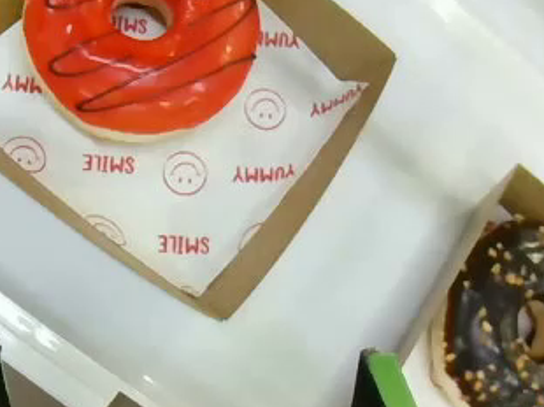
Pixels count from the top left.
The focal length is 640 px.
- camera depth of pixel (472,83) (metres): 0.304
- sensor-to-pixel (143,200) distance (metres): 0.246
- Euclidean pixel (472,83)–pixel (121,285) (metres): 0.194
